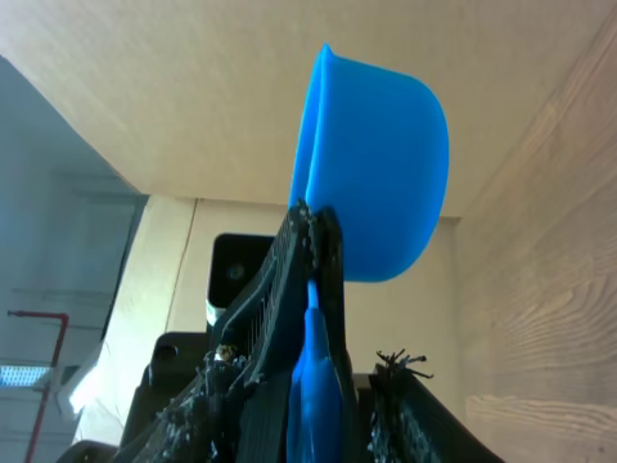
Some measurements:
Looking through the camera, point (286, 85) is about 55.8 centimetres away.
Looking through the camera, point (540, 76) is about 49.5 centimetres away.
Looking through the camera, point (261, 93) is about 57.9 centimetres away.
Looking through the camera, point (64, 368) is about 319.6 centimetres away.
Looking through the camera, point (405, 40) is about 46.6 centimetres away.
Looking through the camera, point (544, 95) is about 52.4 centimetres away.
